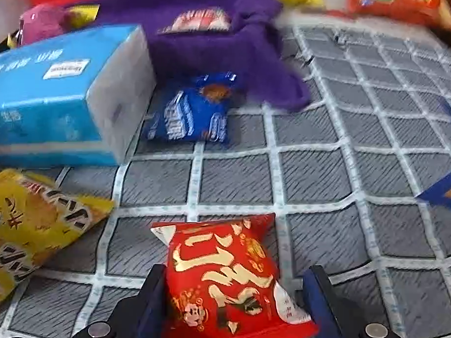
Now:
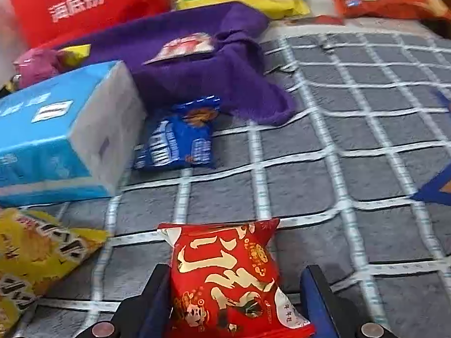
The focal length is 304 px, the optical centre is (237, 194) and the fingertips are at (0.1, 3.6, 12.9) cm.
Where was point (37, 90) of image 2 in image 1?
[47, 47]
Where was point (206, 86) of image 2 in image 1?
[225, 63]
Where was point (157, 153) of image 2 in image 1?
[171, 125]
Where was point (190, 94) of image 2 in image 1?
[209, 69]
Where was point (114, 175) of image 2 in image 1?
[124, 143]
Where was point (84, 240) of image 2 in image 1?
[89, 209]
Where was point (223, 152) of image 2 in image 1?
[238, 132]
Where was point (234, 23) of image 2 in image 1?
[251, 5]
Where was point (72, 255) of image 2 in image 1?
[76, 224]
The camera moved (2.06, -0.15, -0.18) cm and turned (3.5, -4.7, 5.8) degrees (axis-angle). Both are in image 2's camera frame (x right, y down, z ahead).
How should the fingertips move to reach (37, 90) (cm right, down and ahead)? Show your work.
Same point in image 1: (47, 47)
Lens distortion: significant, but it mostly cancels in the depth
Corrected for the turn = (47, 47) rotated by (-3.5, 4.7, -5.8) degrees = (72, 93)
Shift in x = 72 − 37 = 35 px
Pixels from centre = 72 − 237 = -165 px
Depth = (focal length × move right − pixels from centre × move ahead) / shift = (304 × 2.06 − (-165) × (-0.18)) / 35 = (626.24 − 29.7) / 35 = 596.54 / 35 = 17.0 cm
Right of the camera ≈ -14.0 cm
Down from the camera ≈ -7.3 cm
From the fingertips = (right, down, depth) − fingertips = (-14.0, -7.3, 17.0) − (0.1, 3.6, 12.9) = (-14.1, -10.9, 4.1) cm
Is that point where the fingertips would close? no
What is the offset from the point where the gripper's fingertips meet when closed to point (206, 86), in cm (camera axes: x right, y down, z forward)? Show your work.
Same point in image 1: (225, 63)
Lens distortion: small
Corrected for the turn = (225, 63) rotated by (-3.5, 4.7, -5.8) degrees = (238, 85)
Shift in x = 238 − 206 = 32 px
Pixels from centre = 238 − 237 = 1 px
Depth = (focal length × move right − pixels from centre × move ahead) / shift = (304 × 2.06 − 1 × (-0.18)) / 32 = (626.24 − (-0.18)) / 32 = 626.42 / 32 = 19.6 cm
Right of the camera ≈ -2.2 cm
Down from the camera ≈ -7.3 cm
From the fingertips = (right, down, depth) − fingertips = (-2.2, -7.3, 19.6) − (0.1, 3.6, 12.9) = (-2.3, -10.9, 6.7) cm
Is that point where the fingertips would close? no
